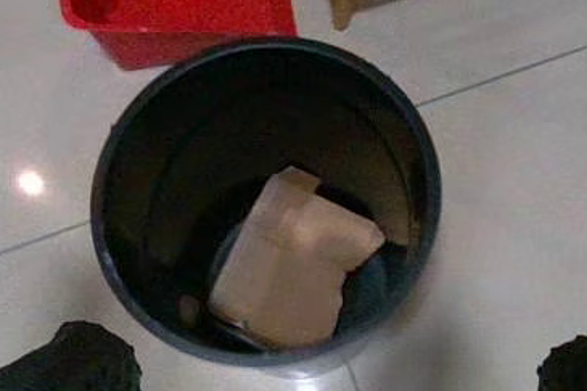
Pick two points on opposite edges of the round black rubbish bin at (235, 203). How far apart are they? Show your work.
Real size ≈ 24.1 cm
Opposite edges: (94, 203), (439, 203)
Size in the image = 439 - 94 = 345 px
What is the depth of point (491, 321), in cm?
65.3
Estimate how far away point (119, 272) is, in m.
0.451
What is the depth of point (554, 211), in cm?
66.9
